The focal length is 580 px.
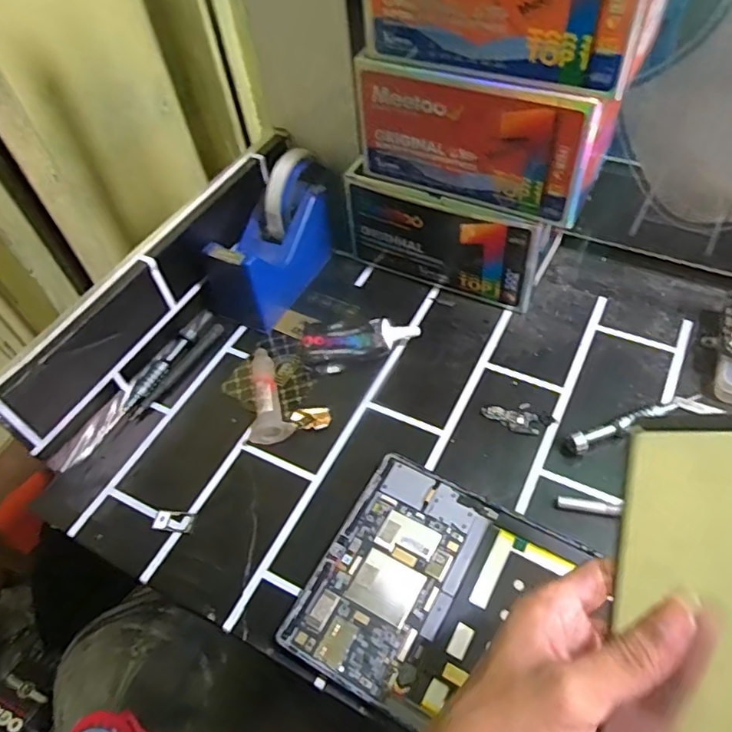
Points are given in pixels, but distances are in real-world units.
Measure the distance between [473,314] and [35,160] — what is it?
22.00 inches

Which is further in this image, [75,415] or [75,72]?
[75,72]

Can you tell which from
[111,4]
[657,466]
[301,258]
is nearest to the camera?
[657,466]

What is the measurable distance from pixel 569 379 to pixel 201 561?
0.311m

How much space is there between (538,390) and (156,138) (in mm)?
791

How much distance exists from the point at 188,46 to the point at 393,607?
2.825 feet

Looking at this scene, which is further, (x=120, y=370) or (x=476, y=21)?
(x=120, y=370)

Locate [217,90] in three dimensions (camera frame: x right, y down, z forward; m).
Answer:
(-0.225, -0.416, 0.875)

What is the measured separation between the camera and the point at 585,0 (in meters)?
0.321

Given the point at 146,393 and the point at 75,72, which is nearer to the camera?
the point at 146,393

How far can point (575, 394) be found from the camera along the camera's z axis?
1.486 feet

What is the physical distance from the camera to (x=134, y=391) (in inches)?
18.70

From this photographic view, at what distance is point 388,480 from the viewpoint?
413mm

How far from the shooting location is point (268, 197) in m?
0.510

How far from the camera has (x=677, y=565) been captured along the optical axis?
0.809 feet

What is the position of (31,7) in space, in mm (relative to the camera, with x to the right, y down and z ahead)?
(-406, -436, 706)

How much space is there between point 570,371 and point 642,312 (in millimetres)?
95

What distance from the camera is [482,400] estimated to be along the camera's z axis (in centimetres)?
45.7

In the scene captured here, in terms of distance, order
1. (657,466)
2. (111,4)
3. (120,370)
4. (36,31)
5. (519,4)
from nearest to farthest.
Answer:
1. (657,466)
2. (519,4)
3. (120,370)
4. (36,31)
5. (111,4)

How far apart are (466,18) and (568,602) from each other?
0.340 m

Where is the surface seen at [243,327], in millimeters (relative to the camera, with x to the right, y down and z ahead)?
(-112, -35, 530)

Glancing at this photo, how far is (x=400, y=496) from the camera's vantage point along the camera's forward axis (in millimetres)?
407

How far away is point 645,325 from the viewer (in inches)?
19.27
